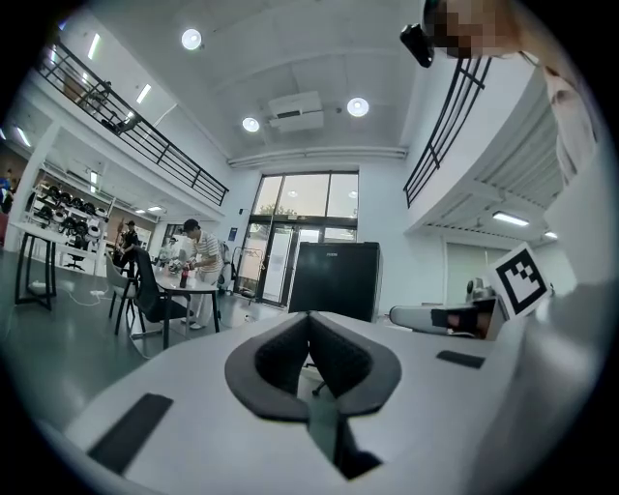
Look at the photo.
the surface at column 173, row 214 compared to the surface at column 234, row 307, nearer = The surface at column 234, row 307.
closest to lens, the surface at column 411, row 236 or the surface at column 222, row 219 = The surface at column 411, row 236.
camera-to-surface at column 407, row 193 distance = 3.50 m.
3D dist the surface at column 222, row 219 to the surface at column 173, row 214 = 2.08 m.
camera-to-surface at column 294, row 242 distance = 4.47 m.
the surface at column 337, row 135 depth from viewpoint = 4.39 m.
